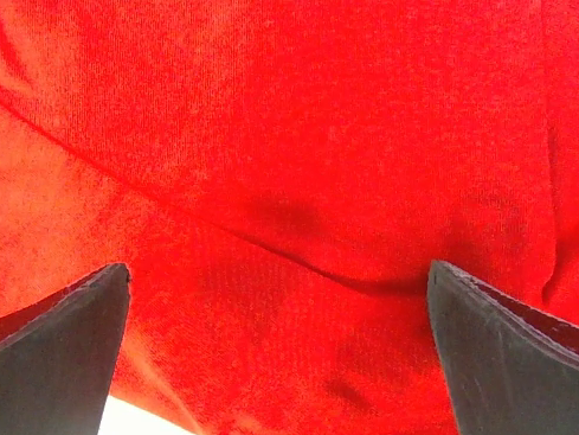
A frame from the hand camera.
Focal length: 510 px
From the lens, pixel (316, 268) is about 0.158 metres away.
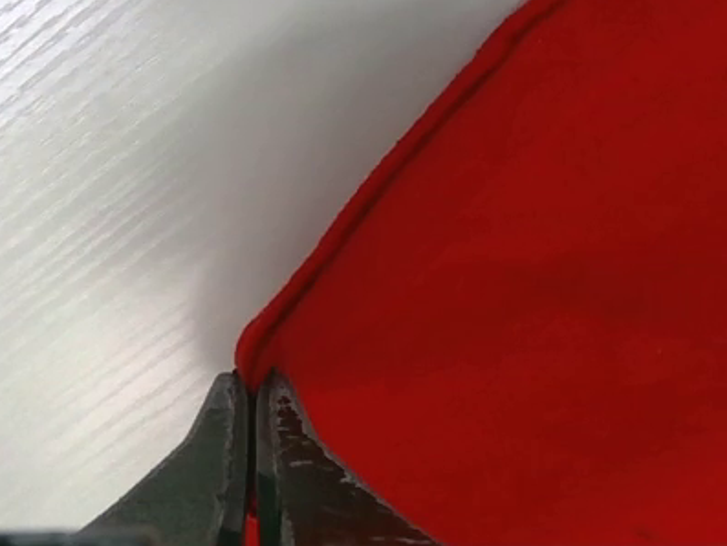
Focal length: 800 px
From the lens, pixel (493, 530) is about 0.199 metres away.
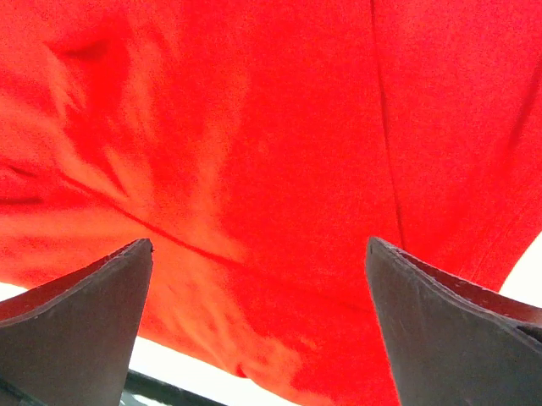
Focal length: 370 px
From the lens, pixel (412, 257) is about 0.119 metres away.
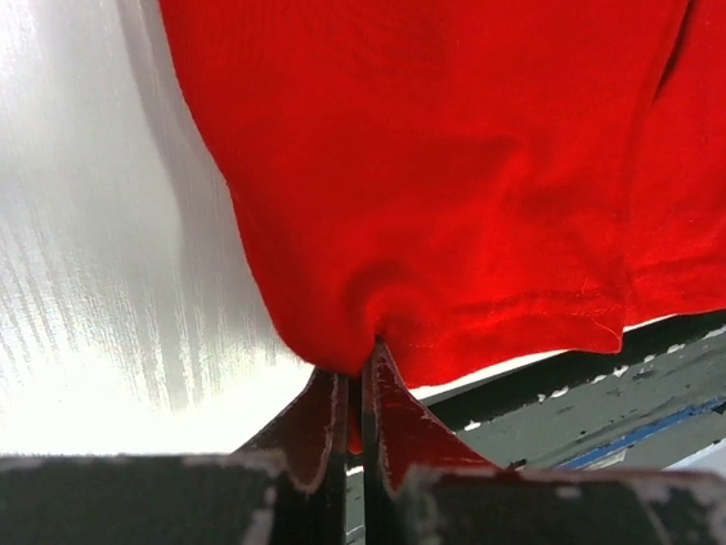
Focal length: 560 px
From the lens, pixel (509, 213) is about 0.143 metres away.
